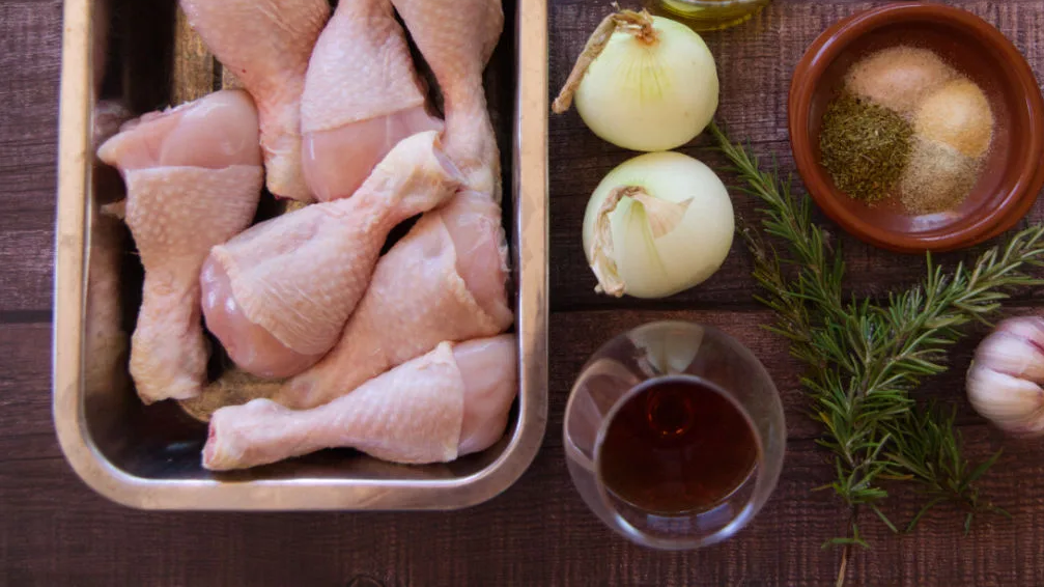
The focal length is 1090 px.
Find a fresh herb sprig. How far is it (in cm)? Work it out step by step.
Pixel: (878, 348)
Edge pixels: (714, 124), (968, 528)
Size in the image = √((968 - 714)² + (528 - 124)²) = 477 px
Real size ≈ 19.1 cm
Distance = focal length · real size / size in the image = 1090 · 19.1 / 477 = 43.6 cm
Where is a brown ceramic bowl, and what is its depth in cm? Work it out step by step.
Pixel: (975, 62)
Edge pixels: (813, 45), (1034, 199)
Size in the image = √((1034 - 813)² + (199 - 45)²) = 269 px
Real size ≈ 10.7 cm
Distance = focal length · real size / size in the image = 1090 · 10.7 / 269 = 43.4 cm
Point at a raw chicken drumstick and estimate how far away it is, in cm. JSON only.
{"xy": [444, 3], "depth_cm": 41.8}
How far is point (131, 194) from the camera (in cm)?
41.2
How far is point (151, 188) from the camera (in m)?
0.413
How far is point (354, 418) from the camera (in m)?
0.405
